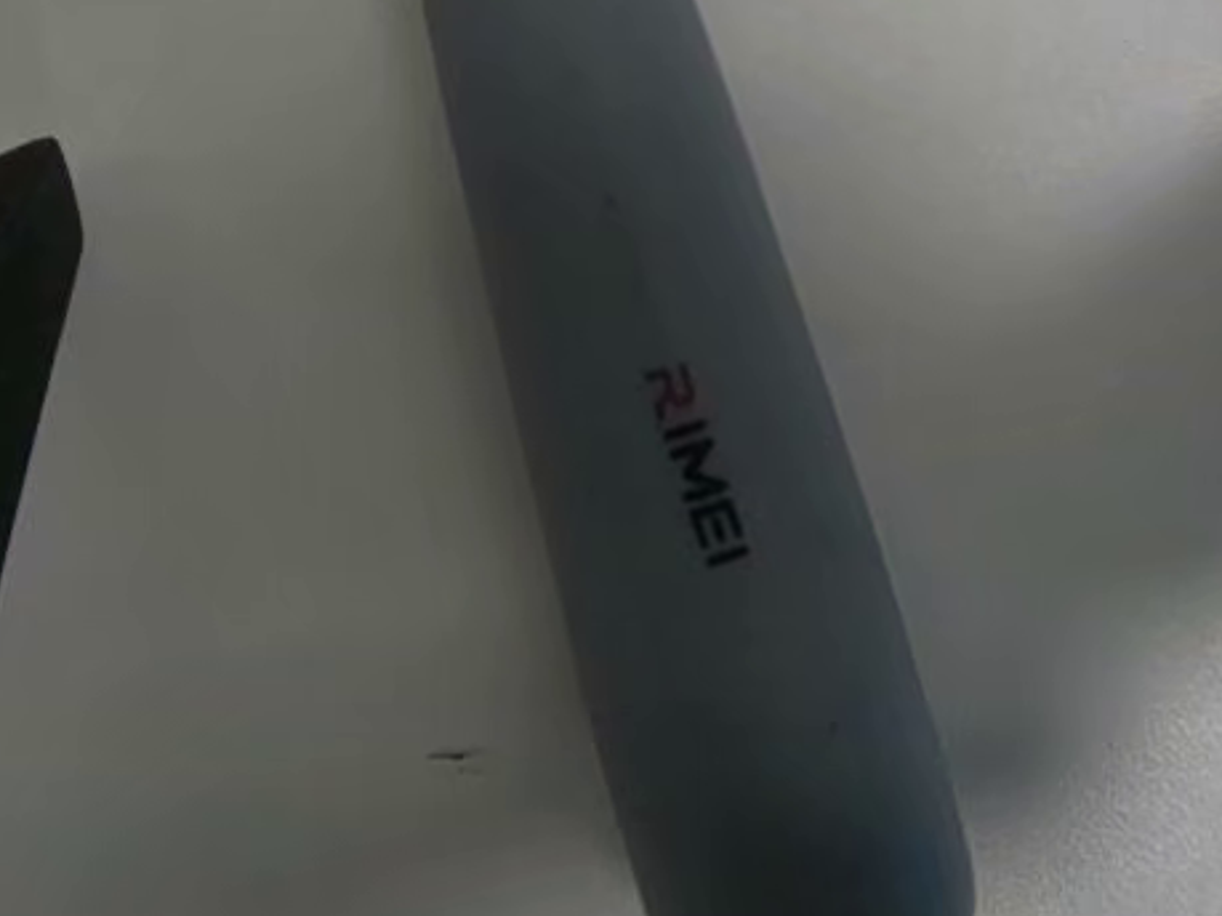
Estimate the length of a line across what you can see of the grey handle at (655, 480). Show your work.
Real size ≈ 2.1 cm
Edge pixels: (542, 514), (836, 426)
Size in the image = √((836 - 542)² + (514 - 426)²) = 307 px
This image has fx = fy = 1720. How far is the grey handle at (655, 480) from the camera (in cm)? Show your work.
Distance from the camera = focal length × real size / size in the image = 1720 × 2.1 / 307 = 11.8 cm
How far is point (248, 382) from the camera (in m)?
0.13
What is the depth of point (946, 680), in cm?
13.3
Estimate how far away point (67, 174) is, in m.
0.13
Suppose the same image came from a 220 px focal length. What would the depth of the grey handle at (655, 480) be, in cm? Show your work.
Distance from the camera = focal length × real size / size in the image = 220 × 2.1 / 307 = 1.5 cm
